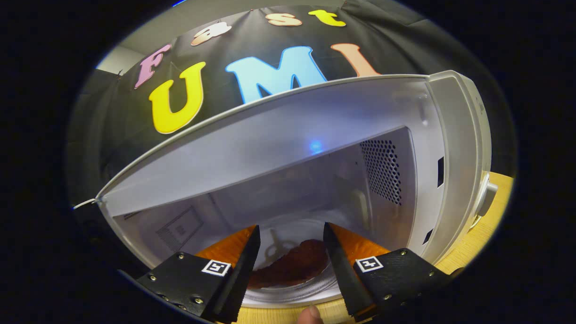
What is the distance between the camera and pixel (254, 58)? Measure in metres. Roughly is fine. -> roughly 0.45 metres
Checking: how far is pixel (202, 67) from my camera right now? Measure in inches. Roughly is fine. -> roughly 17 inches
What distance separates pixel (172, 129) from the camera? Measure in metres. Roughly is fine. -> roughly 0.45 metres
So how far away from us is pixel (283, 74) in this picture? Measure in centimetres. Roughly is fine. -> roughly 45 centimetres
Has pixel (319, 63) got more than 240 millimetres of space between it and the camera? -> yes
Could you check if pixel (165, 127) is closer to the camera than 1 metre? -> yes
